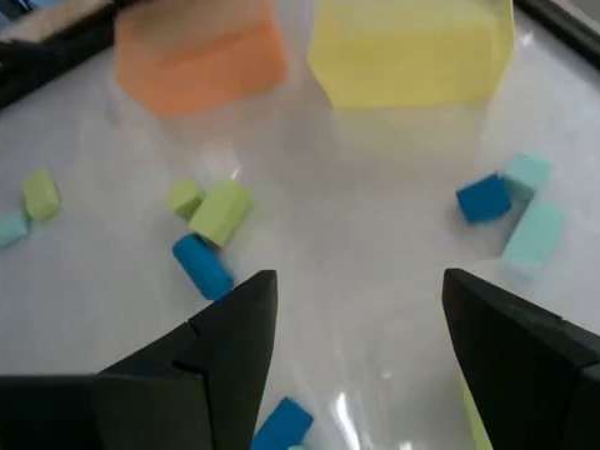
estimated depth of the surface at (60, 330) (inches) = 16.7
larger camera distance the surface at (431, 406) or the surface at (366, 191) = surface at (366, 191)
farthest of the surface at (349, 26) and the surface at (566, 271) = surface at (349, 26)
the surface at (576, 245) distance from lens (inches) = 12.3
